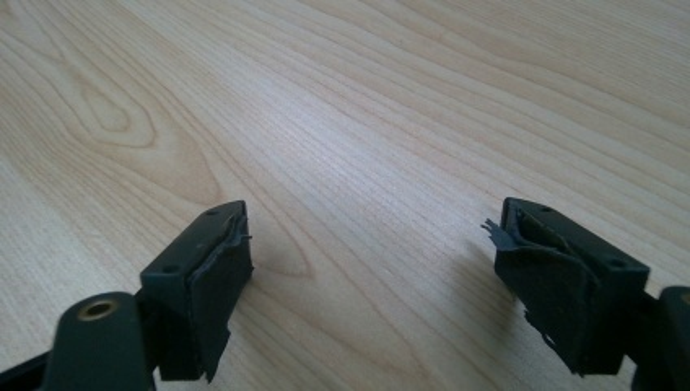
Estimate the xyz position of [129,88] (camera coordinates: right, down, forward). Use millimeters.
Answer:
(-86, -43, 141)

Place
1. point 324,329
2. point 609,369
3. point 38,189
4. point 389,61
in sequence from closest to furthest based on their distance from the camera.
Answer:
point 609,369, point 324,329, point 38,189, point 389,61

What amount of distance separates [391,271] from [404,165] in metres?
0.039

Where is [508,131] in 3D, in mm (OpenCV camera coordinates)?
(61, -24, 130)

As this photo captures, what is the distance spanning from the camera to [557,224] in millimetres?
73

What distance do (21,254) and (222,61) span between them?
9.7cm

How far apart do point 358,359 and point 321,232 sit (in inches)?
1.49

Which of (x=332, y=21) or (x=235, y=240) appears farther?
(x=332, y=21)

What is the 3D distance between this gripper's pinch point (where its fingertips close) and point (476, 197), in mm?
35

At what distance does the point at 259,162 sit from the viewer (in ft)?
0.404

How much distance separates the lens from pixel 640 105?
0.449 feet

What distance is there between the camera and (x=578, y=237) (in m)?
0.068

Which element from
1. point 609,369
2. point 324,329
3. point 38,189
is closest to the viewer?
point 609,369

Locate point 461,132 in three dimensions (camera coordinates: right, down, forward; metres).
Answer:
(0.043, -0.023, 0.130)

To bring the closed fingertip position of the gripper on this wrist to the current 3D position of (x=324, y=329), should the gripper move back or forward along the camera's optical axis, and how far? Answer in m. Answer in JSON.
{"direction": "back", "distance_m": 0.018}

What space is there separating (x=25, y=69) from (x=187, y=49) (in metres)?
0.066

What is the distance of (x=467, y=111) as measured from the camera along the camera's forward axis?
135 mm

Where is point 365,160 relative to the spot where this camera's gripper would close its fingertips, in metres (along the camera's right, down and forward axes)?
(-0.002, -0.019, 0.011)

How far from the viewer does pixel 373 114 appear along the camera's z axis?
0.440 ft

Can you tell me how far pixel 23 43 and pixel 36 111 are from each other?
46 millimetres

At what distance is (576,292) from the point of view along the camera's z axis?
63 mm

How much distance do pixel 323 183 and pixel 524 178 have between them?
0.069 meters

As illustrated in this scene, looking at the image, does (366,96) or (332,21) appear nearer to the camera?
(366,96)

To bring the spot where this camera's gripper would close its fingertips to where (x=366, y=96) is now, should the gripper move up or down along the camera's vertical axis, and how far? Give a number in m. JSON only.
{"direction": "up", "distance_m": 0.045}

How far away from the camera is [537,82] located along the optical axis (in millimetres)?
143

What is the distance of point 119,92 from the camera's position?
5.52 inches

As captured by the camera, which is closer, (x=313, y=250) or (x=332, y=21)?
(x=313, y=250)
